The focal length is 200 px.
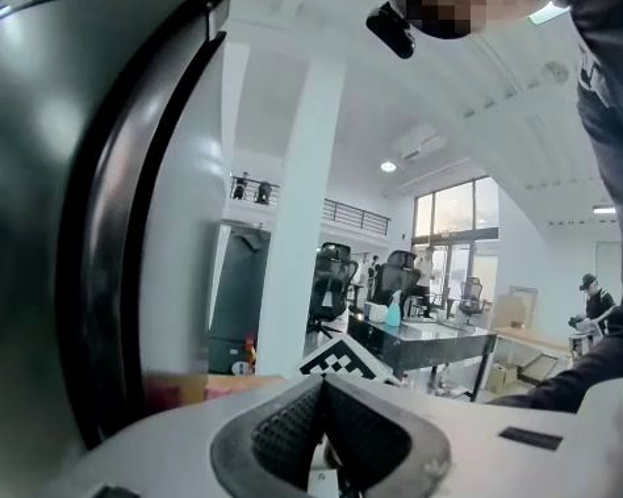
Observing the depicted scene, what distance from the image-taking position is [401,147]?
557.8 centimetres

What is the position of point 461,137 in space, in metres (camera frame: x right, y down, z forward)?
(1.595, -1.270, 1.729)

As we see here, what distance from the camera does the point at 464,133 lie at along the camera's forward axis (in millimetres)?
1668

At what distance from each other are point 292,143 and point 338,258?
141.6 centimetres

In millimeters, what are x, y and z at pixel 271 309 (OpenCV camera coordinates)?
(-195, 288, 916)

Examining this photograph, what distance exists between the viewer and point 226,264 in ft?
4.30

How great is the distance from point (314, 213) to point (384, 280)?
1304mm

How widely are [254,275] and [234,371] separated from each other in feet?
2.28

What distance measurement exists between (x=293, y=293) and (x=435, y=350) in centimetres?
83.6

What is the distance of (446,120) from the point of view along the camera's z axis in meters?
1.60

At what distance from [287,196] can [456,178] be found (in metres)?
7.20

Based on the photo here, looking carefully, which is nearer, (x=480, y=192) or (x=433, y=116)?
(x=433, y=116)

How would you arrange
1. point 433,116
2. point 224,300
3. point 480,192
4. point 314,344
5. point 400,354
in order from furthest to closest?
point 480,192 > point 314,344 > point 433,116 > point 224,300 > point 400,354

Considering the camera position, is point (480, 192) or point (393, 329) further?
point (480, 192)

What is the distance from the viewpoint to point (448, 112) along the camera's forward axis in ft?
5.20

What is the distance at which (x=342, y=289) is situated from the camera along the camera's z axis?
225.2 centimetres

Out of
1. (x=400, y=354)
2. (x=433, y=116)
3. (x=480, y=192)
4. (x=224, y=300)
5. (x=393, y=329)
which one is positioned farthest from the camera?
(x=480, y=192)

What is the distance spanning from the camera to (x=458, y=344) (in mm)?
944

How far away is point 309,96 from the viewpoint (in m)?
1.05

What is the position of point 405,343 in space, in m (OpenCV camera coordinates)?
(0.451, 0.445, 0.822)

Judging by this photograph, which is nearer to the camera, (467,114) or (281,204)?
(281,204)

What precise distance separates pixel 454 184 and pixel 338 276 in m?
6.44

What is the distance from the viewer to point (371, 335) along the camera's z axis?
1025 mm
